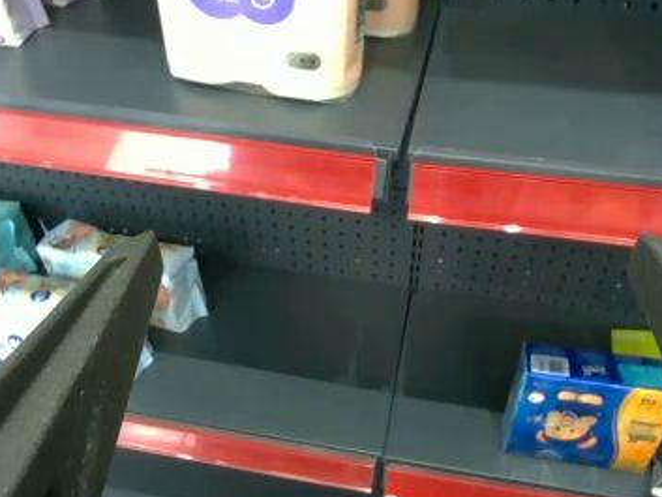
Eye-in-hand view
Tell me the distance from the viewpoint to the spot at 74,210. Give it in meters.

I'd say 0.904 meters.

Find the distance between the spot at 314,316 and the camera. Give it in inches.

32.1 inches from the camera.

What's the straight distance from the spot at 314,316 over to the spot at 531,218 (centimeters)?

Best guess: 45.4 centimeters.

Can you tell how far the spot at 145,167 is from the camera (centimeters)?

44.4 centimeters.

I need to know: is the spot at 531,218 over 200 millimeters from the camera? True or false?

true

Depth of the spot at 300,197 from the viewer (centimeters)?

It's about 42.7 centimeters away.

